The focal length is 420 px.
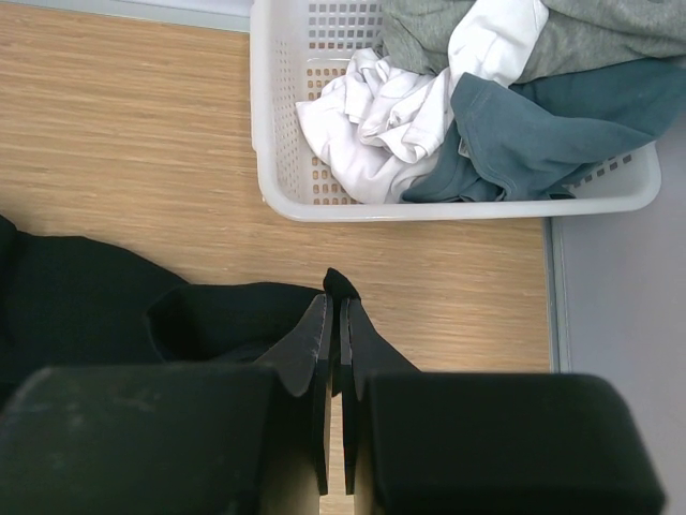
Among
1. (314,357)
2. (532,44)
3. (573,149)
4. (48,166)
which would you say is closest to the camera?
(314,357)

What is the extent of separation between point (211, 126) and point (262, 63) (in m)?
0.12

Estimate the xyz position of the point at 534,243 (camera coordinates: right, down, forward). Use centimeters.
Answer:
(20.6, -1.5, 45.4)

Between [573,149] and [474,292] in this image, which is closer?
[573,149]

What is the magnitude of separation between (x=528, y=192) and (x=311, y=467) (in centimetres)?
36.7

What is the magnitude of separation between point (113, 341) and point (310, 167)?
0.819 ft

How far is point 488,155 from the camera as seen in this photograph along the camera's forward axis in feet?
1.15

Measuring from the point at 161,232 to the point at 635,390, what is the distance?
1.533ft

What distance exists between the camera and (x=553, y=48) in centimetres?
38.1

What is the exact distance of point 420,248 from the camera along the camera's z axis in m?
0.44

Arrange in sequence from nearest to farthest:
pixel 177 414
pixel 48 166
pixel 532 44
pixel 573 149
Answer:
pixel 177 414 < pixel 573 149 < pixel 532 44 < pixel 48 166

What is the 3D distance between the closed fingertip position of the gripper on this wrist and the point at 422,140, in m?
0.26

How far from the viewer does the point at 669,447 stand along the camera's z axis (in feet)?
1.11

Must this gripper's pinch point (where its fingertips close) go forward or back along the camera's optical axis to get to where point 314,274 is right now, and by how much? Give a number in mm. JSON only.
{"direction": "forward", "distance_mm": 270}

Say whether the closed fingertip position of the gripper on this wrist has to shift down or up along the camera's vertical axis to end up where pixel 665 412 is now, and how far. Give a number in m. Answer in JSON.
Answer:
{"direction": "down", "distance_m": 0.110}

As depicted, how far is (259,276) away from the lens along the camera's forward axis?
1.356 feet

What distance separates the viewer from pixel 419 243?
44.0 cm

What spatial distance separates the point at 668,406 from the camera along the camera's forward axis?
341mm

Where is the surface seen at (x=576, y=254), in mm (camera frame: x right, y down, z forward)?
(256, -2, 462)

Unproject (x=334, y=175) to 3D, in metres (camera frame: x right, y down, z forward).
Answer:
(-0.010, -0.082, 0.421)

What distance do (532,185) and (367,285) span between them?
0.589 ft

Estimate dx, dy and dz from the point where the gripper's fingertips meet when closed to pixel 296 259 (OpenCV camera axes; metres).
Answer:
(-0.046, -0.016, 0.273)

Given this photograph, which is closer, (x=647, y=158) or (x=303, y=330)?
(x=303, y=330)

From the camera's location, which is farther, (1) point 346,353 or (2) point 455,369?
(2) point 455,369

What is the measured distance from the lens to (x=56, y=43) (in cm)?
45.6

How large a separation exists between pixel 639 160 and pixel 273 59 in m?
0.34

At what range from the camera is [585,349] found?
43.4cm
